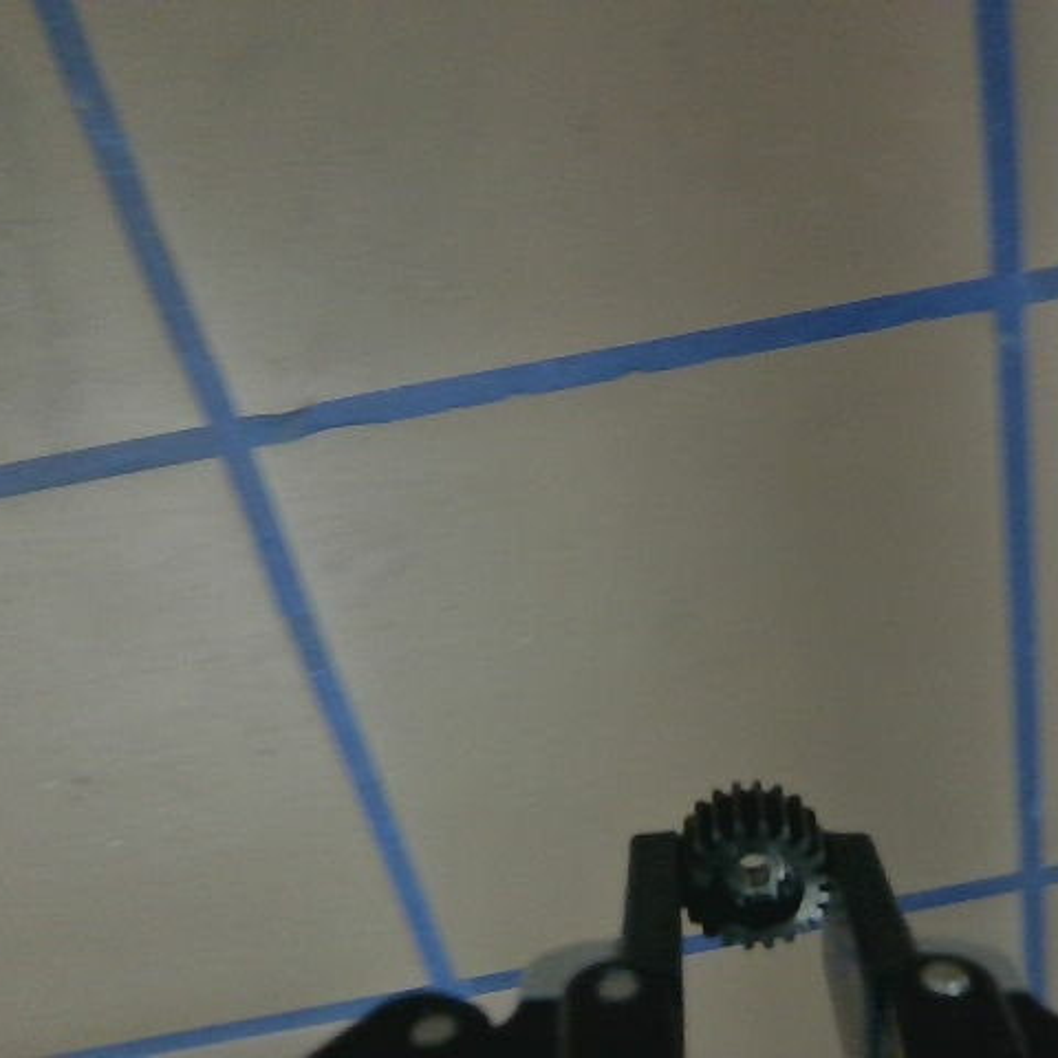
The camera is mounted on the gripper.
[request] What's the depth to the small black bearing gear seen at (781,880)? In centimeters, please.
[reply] 14.1 cm or so.
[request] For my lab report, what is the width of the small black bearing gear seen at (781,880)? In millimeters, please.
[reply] The small black bearing gear seen at (781,880): about 19 mm.
